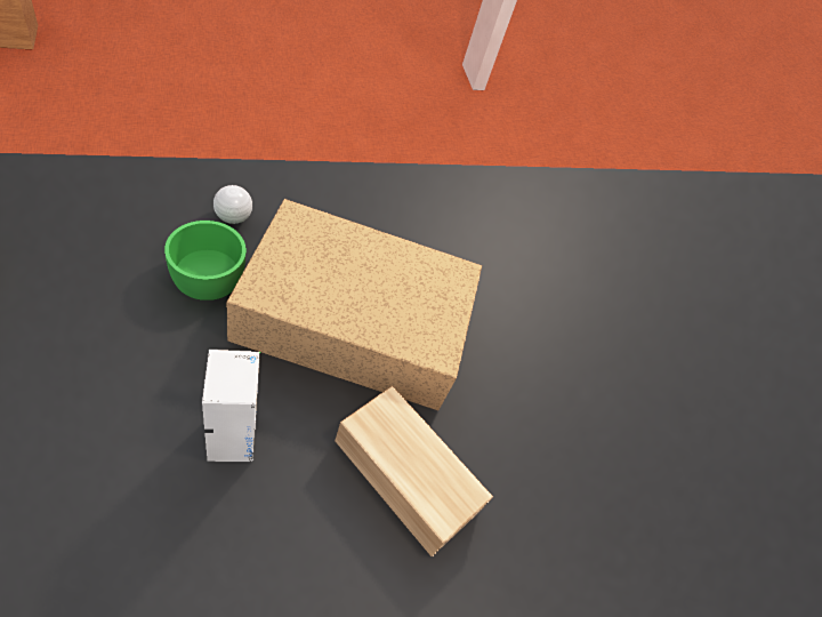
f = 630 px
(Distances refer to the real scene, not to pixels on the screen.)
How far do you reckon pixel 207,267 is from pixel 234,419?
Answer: roughly 178 millimetres
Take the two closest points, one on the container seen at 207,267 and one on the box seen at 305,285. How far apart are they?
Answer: roughly 10 millimetres
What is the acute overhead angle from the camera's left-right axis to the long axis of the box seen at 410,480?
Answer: roughly 47 deg
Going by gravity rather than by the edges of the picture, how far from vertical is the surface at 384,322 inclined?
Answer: roughly 90 deg
